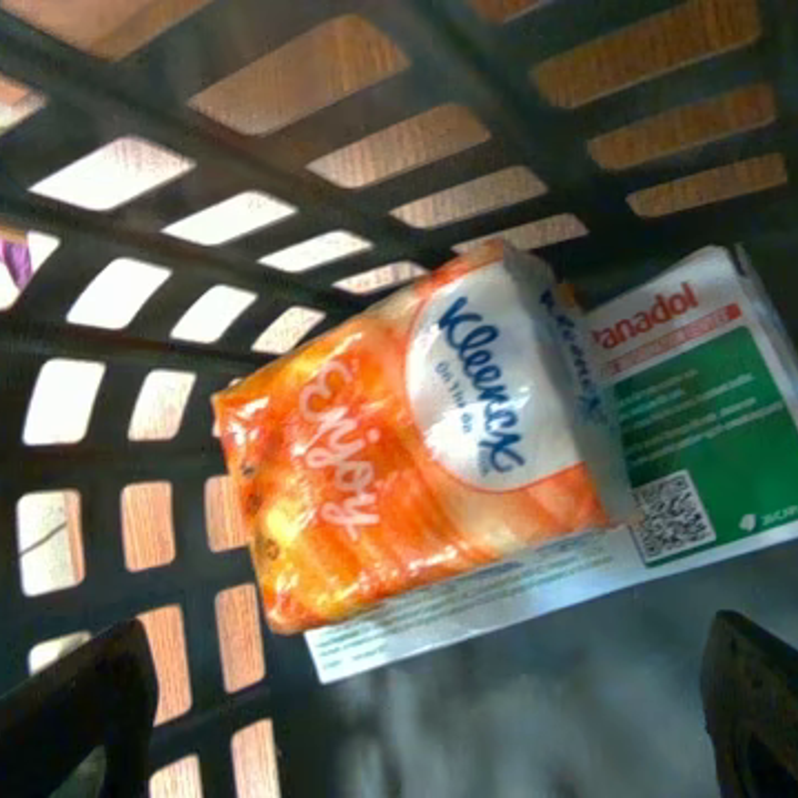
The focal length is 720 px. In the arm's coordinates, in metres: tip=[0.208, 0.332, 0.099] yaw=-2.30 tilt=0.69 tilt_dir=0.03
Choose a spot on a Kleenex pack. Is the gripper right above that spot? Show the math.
Kleenex pack: at (413, 453)
Going straight down, the gripper lands at: (571, 574)
Gap right in the image ≈ -0.016 m
Gap up in the image ≈ 0.025 m
Image right, in the arm's axes = (cos(yaw), sin(yaw)) = (cos(-2.30), sin(-2.30)) = (-0.666, -0.746)
Image up, in the arm's axes = (-sin(yaw), cos(yaw)) = (0.746, -0.666)
Move = gap right * image right + gap up * image up = -0.016 * (-0.666, -0.746) + 0.025 * (0.746, -0.666) = (0.029, -0.005) m
New position = tip + move = (0.208, 0.332) + (0.029, -0.005) = (0.237, 0.327) m
Distance to move = sqrt(0.029^2 + (-0.005)^2) = 0.029 m
Lined up (within 0.02 m)? 0.029 >= 0.02, so no
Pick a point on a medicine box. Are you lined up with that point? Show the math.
Medicine box: at (732, 422)
Going straight down, the gripper lands at: (571, 574)
Gap right in the image ≈ 0.030 m
Gap up in the image ≈ 0.031 m
Image right, in the arm's axes = (cos(yaw), sin(yaw)) = (cos(-2.30), sin(-2.30)) = (-0.666, -0.746)
Image up, in the arm's axes = (-sin(yaw), cos(yaw)) = (0.746, -0.666)
Move = gap right * image right + gap up * image up = 0.030 * (-0.666, -0.746) + 0.031 * (0.746, -0.666) = (0.003, -0.043) m
New position = tip + move = (0.208, 0.332) + (0.003, -0.043) = (0.211, 0.289) m
Distance to move = sqrt(0.003^2 + (-0.043)^2) = 0.043 m
Lined up (within 0.02 m)? 0.043 >= 0.02, so no
